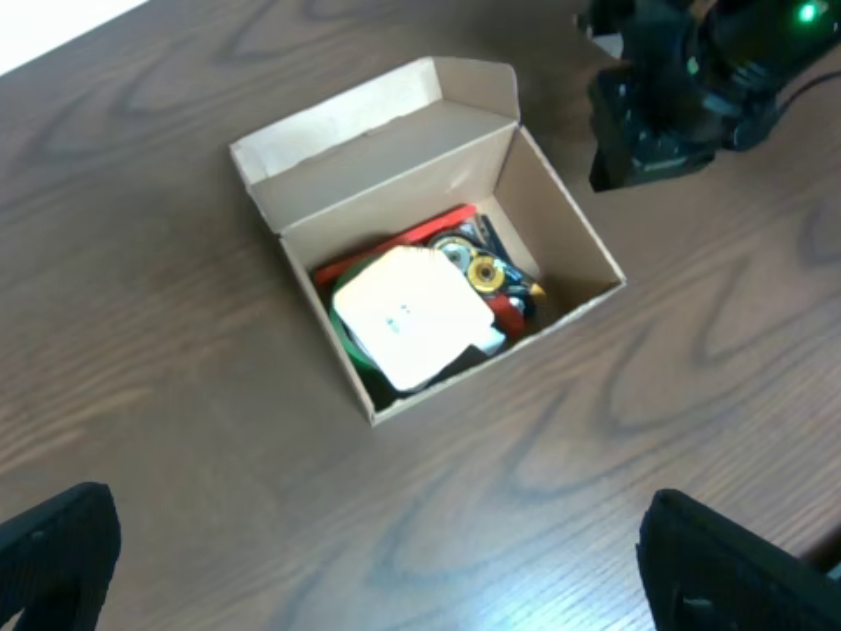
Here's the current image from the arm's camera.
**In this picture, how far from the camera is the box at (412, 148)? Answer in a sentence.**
Judging by eye, the box is 43.4 cm from the camera.

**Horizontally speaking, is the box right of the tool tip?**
Yes

